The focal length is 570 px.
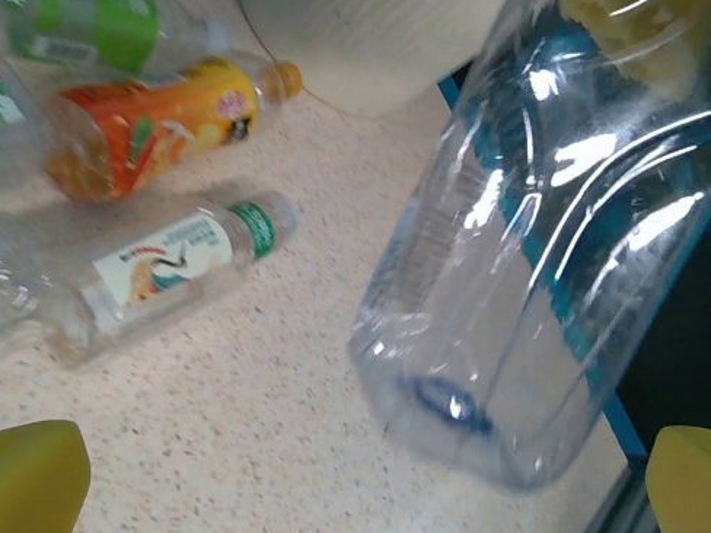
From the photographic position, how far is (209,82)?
35.4cm

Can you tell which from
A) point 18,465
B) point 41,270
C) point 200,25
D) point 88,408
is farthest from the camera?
point 200,25

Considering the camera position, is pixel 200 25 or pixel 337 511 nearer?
pixel 337 511

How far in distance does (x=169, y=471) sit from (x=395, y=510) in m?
0.164

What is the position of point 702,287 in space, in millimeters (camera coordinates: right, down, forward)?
(379, 23, 613)

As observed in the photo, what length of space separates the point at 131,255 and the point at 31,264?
44mm

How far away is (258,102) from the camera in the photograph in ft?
1.250

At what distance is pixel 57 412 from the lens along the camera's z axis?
0.280 m

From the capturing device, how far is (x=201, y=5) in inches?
18.48

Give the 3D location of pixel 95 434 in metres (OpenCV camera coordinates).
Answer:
(-0.131, 0.085, 0.288)

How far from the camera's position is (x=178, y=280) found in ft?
0.939

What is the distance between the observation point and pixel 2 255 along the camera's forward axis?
0.233m

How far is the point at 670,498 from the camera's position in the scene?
89mm

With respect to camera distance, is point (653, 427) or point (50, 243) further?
point (653, 427)

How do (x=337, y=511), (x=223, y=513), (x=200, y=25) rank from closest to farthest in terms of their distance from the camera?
(x=223, y=513) < (x=337, y=511) < (x=200, y=25)

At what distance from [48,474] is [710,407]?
28.07 inches

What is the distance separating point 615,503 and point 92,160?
1.866 ft

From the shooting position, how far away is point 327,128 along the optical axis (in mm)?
515

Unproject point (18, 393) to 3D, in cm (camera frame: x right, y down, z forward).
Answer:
(-16.1, 6.1, 27.2)

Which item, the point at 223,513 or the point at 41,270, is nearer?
the point at 41,270

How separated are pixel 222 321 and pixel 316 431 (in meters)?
0.095

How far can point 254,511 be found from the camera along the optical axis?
32.6 cm

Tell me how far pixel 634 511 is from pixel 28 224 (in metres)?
0.595
